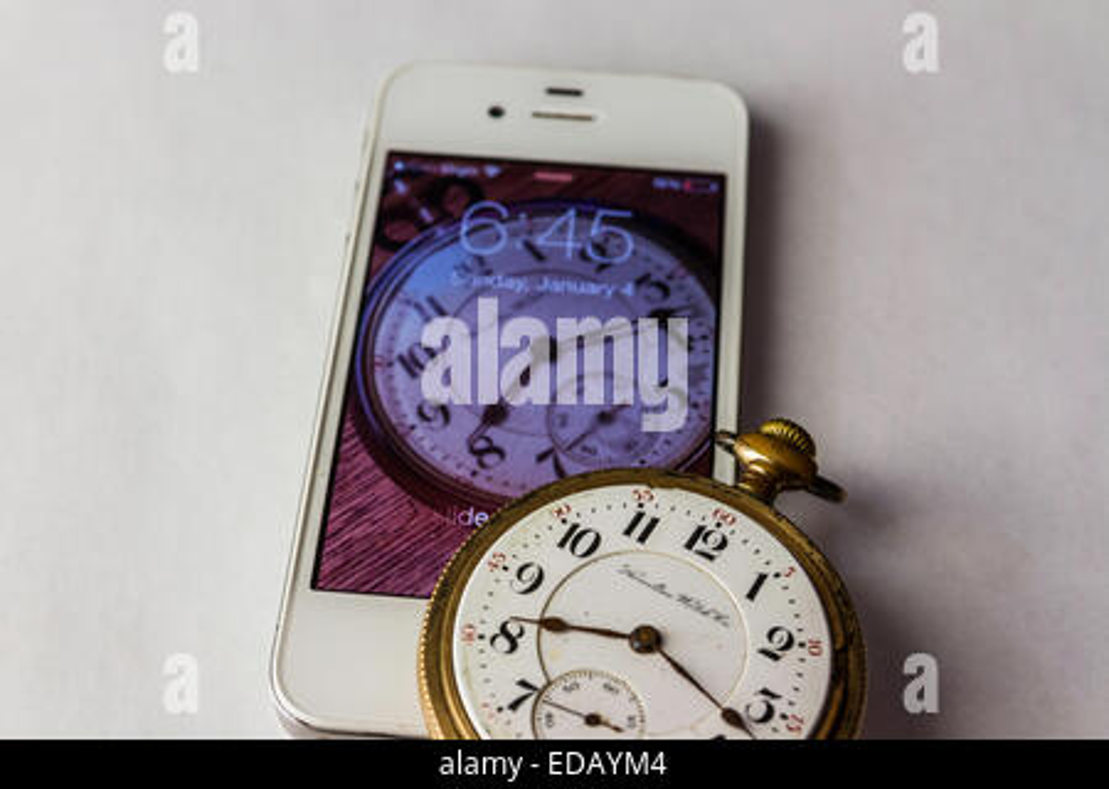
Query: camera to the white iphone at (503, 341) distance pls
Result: Around 28.1 cm
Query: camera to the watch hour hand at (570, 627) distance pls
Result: Around 23.8 cm
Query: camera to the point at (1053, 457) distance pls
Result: Around 28.3 cm
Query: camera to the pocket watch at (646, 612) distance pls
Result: Around 23.9 cm
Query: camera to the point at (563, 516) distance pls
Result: Around 24.7 cm
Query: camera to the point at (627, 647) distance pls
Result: Around 23.6 cm
